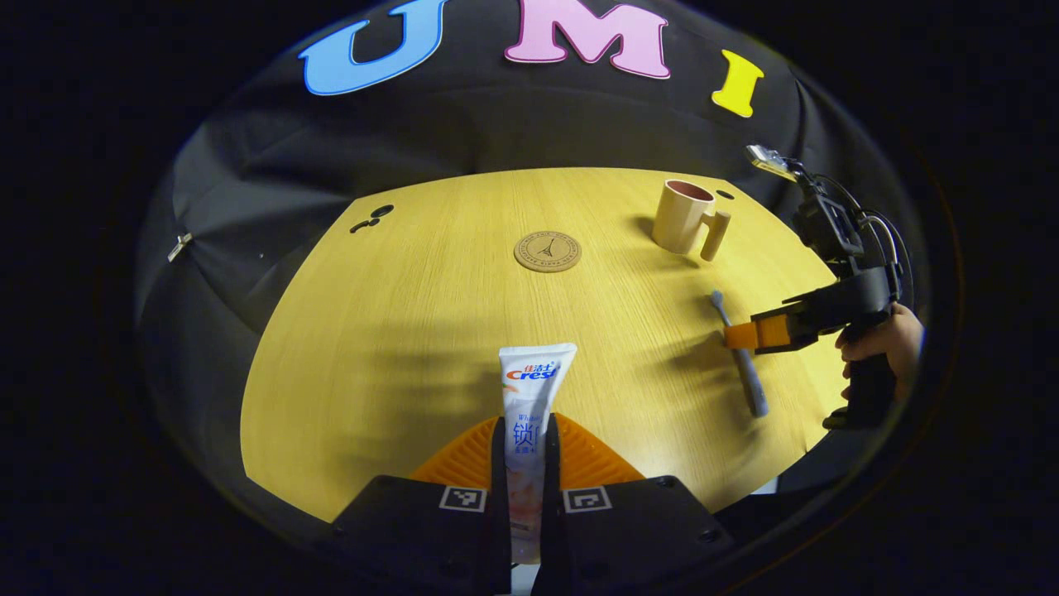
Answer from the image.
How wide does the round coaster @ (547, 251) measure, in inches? 3.6 in
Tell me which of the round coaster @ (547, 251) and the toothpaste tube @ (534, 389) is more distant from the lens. the round coaster
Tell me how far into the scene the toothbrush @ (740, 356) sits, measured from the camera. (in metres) 0.227 m
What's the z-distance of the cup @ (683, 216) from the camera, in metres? 0.294 m
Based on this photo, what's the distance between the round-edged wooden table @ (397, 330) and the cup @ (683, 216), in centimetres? 39.5 cm
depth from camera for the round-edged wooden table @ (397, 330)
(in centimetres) 27.4 cm
